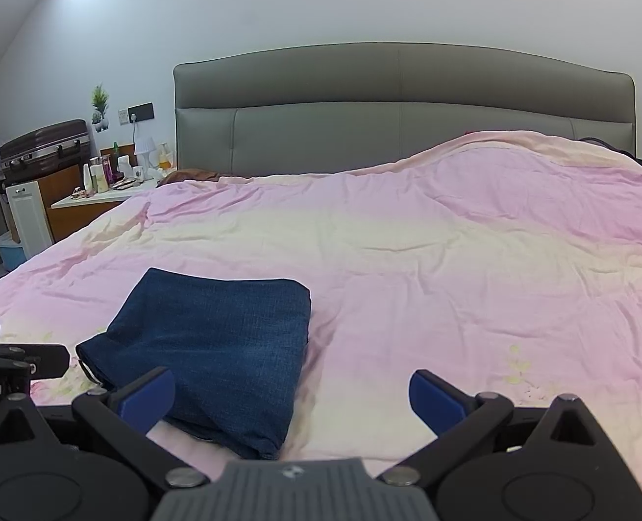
Is it more than 2.2 m from the camera to pixel x=419, y=172?
nope

Checking: how far is pixel x=326, y=10 from my camera right now?
1.217 m

I'm wondering how far pixel x=40, y=108 is from pixel x=326, y=10.
1.906 m

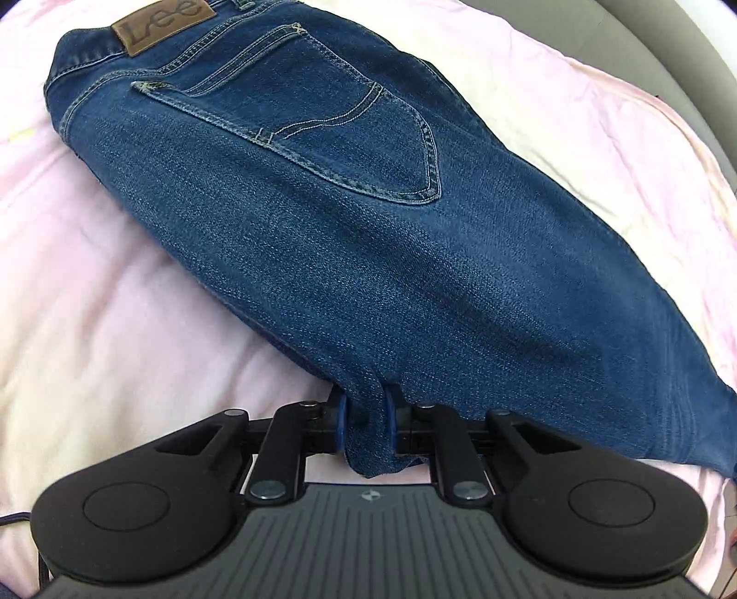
Is it more than 0.3 m from the camera to pixel x=515, y=308?
nope

Checking: how far is pixel x=359, y=20 from my camera right now?
0.270 m

I'm wondering how far pixel x=441, y=69 is from pixel x=626, y=111.
0.483 m

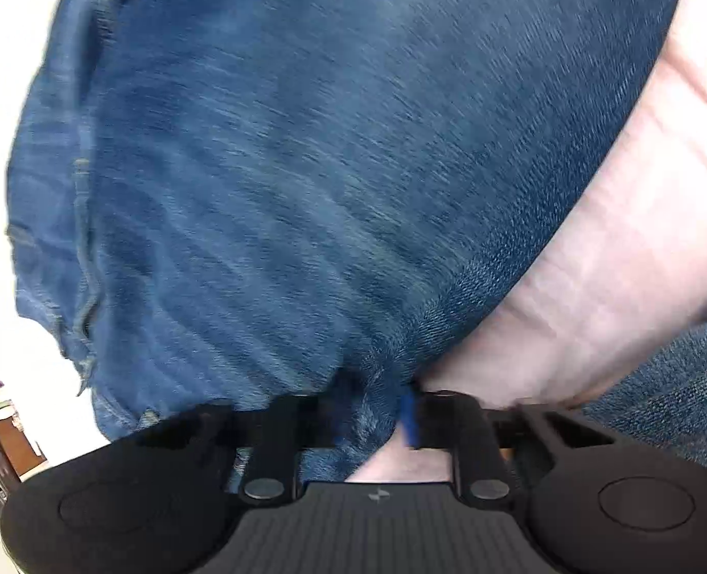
Is it more than 0.024 m from the camera to pixel x=208, y=514?
yep

Checking: how far is pixel x=567, y=572 from my camera right now?
0.037 m

I'm wondering how far pixel x=208, y=514 is from pixel x=567, y=572.
0.057 m

